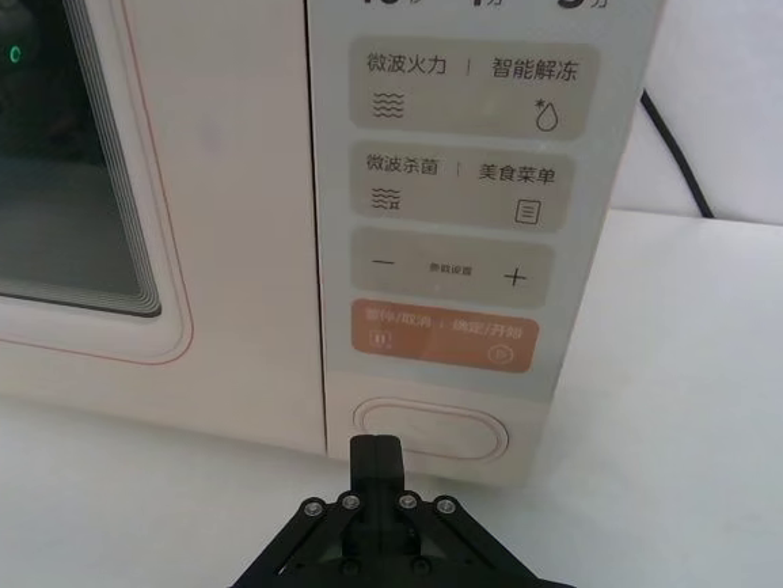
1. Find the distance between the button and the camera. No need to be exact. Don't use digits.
Nineteen centimetres
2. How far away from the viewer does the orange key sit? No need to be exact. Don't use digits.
Seventeen centimetres
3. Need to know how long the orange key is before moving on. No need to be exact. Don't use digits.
Six centimetres
